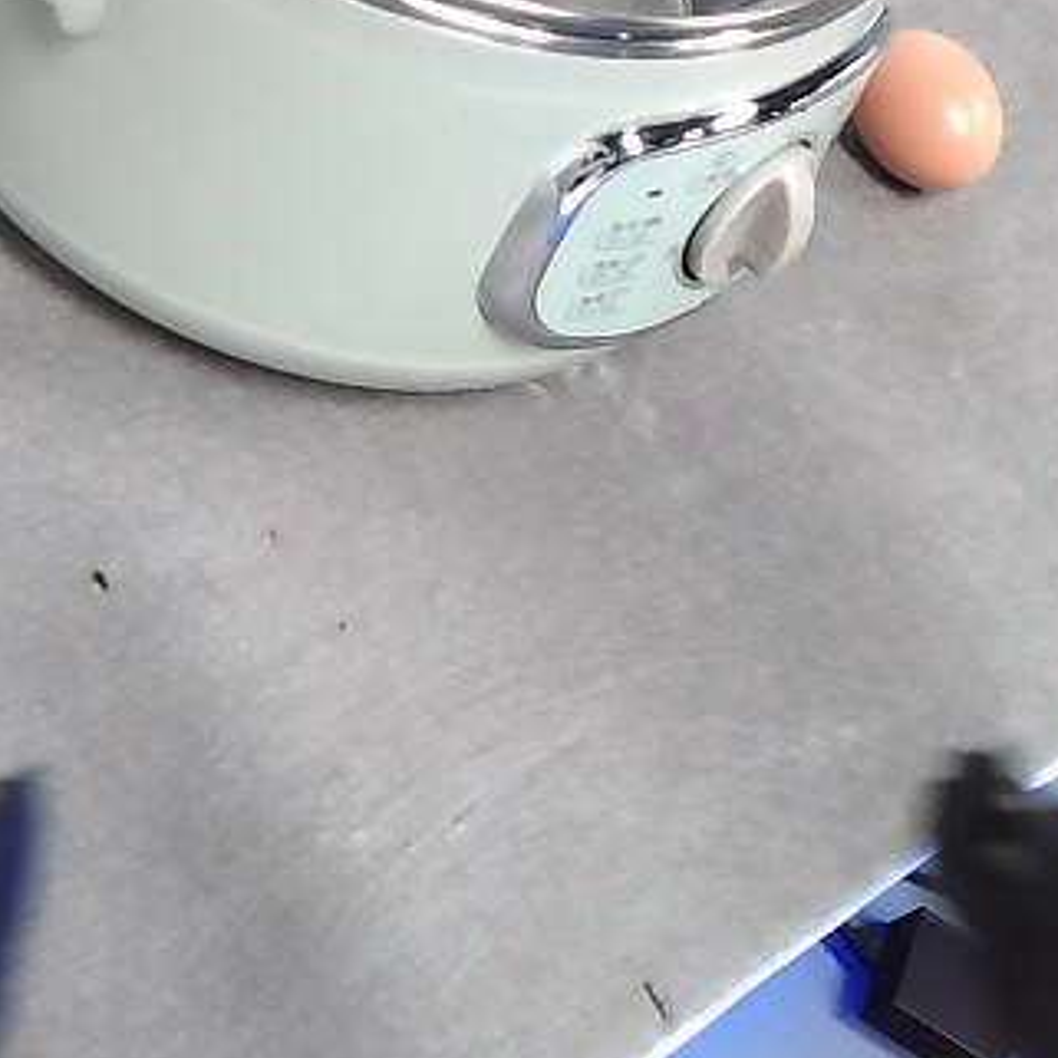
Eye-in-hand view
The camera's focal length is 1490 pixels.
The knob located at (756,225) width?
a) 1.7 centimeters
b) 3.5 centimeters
b
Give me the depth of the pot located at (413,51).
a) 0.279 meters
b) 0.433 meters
a
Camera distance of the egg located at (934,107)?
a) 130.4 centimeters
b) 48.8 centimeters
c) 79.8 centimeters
b
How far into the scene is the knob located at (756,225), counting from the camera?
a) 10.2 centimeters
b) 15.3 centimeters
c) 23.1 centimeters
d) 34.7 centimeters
d
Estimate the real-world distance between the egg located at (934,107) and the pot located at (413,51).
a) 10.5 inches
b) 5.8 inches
a
